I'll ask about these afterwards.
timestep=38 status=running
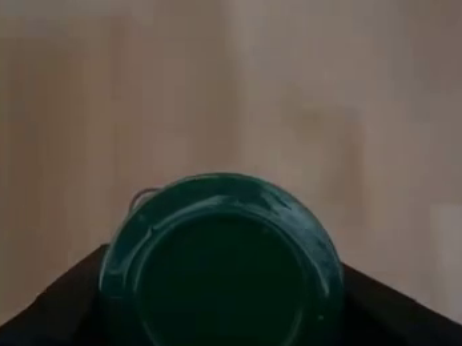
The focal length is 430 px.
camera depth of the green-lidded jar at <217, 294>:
7.2 centimetres
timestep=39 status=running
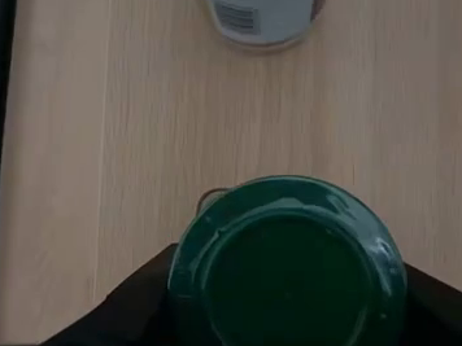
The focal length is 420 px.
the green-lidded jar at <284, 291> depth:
7.2 centimetres
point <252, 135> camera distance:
19.0 centimetres
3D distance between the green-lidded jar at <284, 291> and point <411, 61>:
15.1 centimetres
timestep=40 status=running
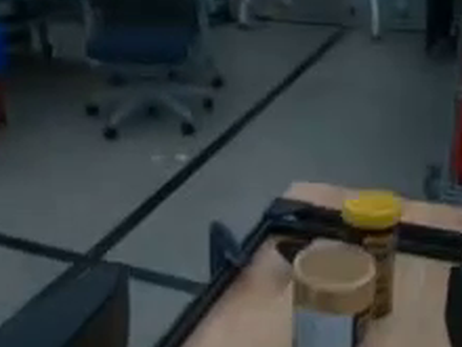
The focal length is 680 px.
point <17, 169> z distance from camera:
300.2 centimetres
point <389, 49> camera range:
440.4 centimetres
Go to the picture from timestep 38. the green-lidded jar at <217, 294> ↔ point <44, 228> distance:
29.1 centimetres
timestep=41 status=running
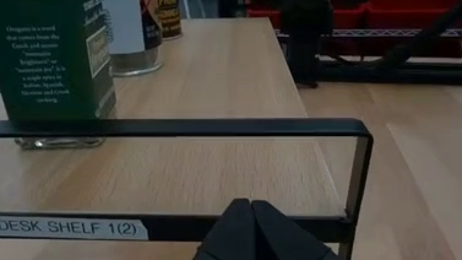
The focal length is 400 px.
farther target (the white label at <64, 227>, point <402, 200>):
point <402, 200>
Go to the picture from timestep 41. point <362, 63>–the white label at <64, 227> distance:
71.1 centimetres
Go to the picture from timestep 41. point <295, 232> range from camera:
8.3 centimetres
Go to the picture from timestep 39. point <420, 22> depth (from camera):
18.7 centimetres
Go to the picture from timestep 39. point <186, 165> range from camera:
19.2 centimetres
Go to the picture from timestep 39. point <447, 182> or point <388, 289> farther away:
point <447, 182>
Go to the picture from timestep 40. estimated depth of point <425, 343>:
58.4 centimetres
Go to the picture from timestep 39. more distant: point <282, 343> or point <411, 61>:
point <411, 61>
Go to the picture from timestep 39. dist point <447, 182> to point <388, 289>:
12.6 centimetres
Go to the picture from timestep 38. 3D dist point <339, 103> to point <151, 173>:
15.0 centimetres
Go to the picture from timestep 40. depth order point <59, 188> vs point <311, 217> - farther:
point <59, 188>
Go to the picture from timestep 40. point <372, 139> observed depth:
315.4 centimetres
